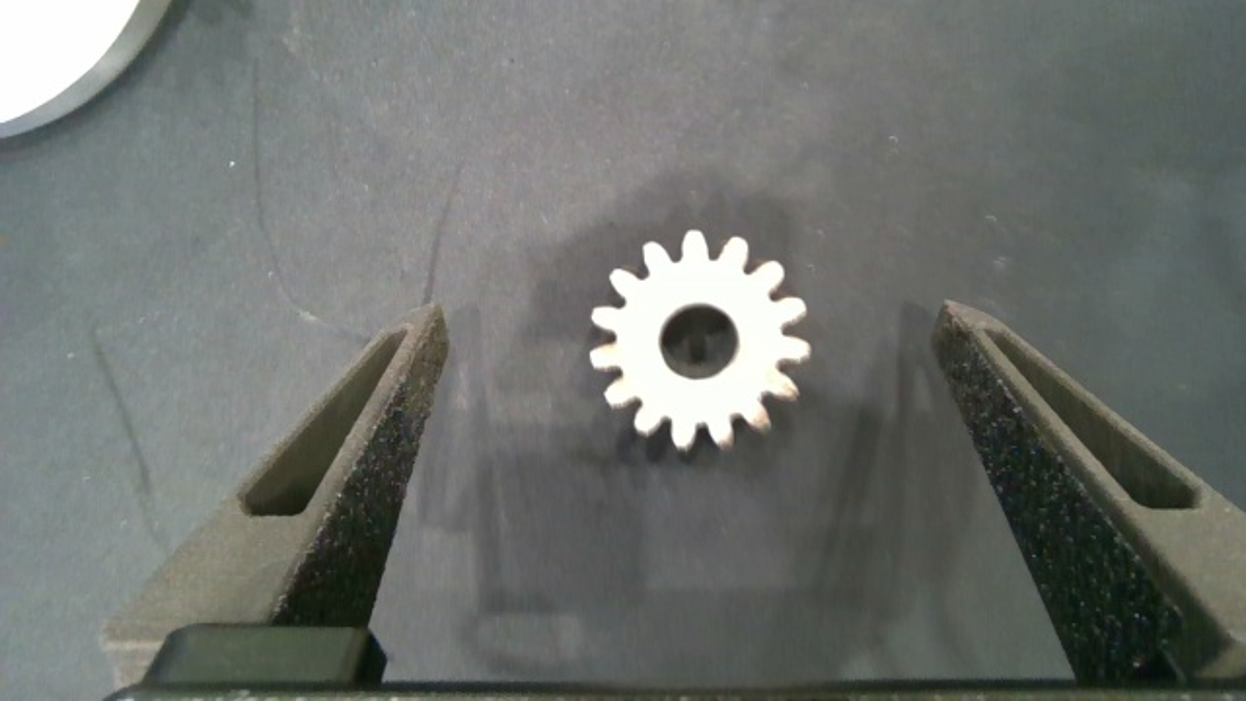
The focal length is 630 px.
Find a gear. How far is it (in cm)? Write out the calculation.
Location: (694, 402)
Opposite edges: (699, 232), (699, 425)
Size in pixels = 425 - 232 = 193 px
Actual size: about 3.7 cm
Distance = focal length * actual size / size in pixels = 630 * 3.7 / 193 = 12.1 cm
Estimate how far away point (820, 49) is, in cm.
13.6
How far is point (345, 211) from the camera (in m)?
0.147
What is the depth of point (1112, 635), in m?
0.076
